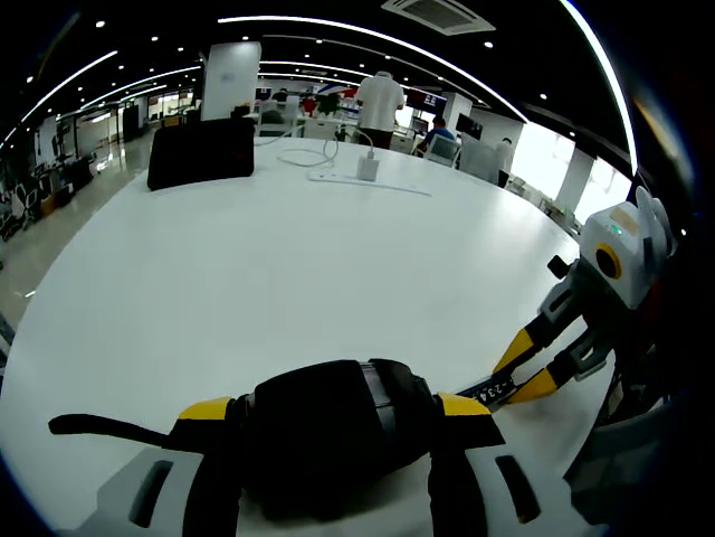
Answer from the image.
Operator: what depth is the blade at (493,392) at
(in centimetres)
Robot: 14.9 cm
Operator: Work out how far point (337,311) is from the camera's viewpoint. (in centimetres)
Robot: 20.0 cm
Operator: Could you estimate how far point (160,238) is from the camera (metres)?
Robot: 0.227 m
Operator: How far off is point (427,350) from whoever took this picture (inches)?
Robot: 7.3 in
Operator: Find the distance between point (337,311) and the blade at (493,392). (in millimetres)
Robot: 150 mm
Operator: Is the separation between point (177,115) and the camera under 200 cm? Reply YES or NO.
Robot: NO
